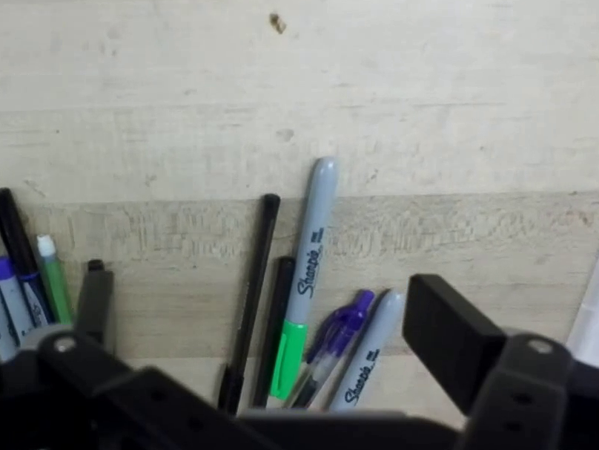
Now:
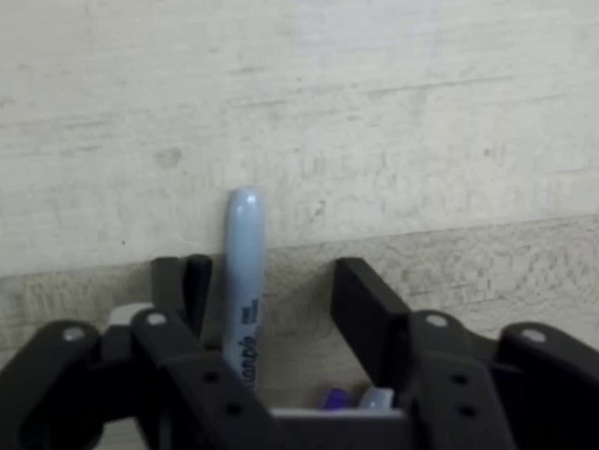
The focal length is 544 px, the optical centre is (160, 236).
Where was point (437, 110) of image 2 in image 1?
[454, 119]
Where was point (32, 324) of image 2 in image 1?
[180, 234]
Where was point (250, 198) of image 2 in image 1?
[330, 165]
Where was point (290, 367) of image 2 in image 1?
[339, 274]
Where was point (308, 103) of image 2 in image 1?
[376, 108]
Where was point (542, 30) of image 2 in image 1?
[524, 77]
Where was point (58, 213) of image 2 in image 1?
[210, 164]
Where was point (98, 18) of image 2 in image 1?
[256, 46]
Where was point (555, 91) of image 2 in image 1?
[527, 114]
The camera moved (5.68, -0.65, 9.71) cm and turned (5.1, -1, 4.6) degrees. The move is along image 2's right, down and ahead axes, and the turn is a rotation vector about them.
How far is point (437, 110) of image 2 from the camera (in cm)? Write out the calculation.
Same point in image 1: (454, 119)
Lens distortion: small
Without the rotation = (454, 119) rotated by (-5.1, 1, -4.6) degrees = (453, 145)
Disparity in y = 145 - 110 = 35 px
Pixels from centre = 145 - 236 = -91 px
Depth = (focal length * move down - pixels from centre * move ahead) / disparity = (544 * (-0.65) - (-91) * 9.71) / 35 = (-353.6 - (-883.61)) / 35 = 530.01 / 35 = 15.1 cm
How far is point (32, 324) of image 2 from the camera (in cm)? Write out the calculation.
Same point in image 1: (180, 234)
Lens distortion: small
Without the rotation = (180, 234) rotated by (-5.1, 1, -4.6) degrees = (191, 281)
Disparity in x = 191 - 32 = 159 px
Pixels from centre = 191 - 160 = 31 px
Depth = (focal length * move right - pixels from centre * move ahead) / disparity = (544 * 5.68 - 31 * 9.71) / 159 = (3089.92 - 301.01) / 159 = 2788.91 / 159 = 17.5 cm
